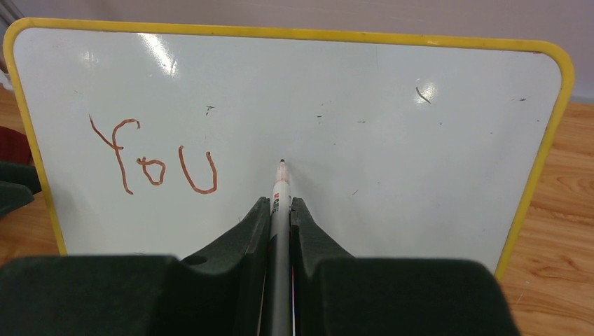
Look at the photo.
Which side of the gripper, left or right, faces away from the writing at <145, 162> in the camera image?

Right

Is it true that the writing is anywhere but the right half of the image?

Yes

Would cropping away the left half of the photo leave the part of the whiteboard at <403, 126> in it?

Yes

